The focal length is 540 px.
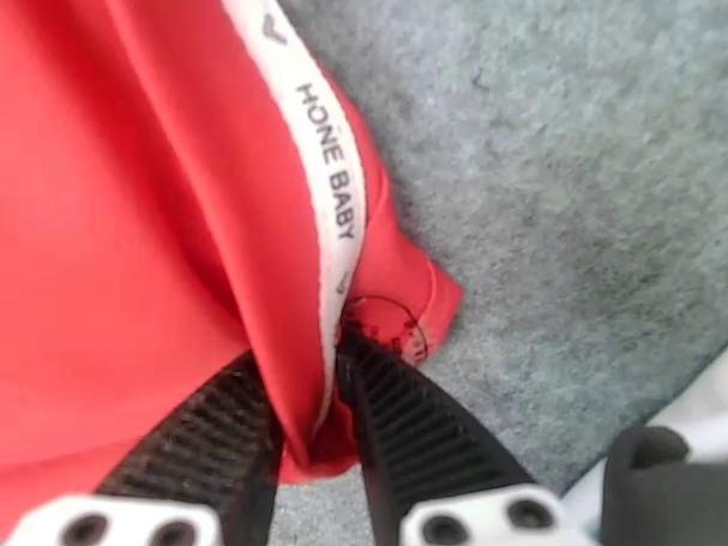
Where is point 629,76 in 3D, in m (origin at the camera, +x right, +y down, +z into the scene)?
(0.044, -0.033, 0.090)

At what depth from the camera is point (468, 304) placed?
0.112 metres

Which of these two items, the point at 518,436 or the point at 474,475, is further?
the point at 518,436

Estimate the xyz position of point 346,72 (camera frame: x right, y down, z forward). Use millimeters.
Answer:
(-3, -34, 93)

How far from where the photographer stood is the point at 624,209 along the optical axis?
0.101 metres

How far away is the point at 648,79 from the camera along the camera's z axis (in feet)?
0.295

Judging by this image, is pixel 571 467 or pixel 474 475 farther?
pixel 571 467

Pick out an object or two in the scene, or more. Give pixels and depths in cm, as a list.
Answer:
- white printed tape [317, 166]: 9.7 cm

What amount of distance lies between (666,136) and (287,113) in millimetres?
66

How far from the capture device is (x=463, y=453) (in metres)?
0.090

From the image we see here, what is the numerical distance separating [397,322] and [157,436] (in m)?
0.049

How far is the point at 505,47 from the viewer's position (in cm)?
8.9

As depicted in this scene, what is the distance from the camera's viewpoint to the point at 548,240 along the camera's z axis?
0.105 metres

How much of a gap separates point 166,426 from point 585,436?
0.092 meters

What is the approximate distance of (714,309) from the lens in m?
0.109

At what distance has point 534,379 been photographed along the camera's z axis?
0.120 m
